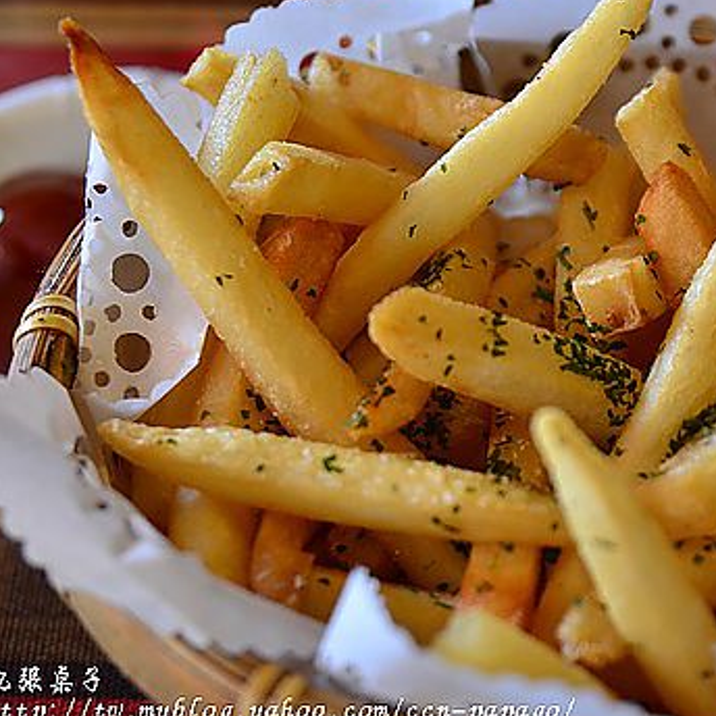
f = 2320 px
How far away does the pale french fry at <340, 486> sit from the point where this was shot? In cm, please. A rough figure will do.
I'd estimate 34 cm.

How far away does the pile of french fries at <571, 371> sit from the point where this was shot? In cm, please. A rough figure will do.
I'd estimate 36 cm.

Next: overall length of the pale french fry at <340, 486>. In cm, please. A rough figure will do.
Looks like 7 cm.

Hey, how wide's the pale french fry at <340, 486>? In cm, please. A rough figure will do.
roughly 1 cm

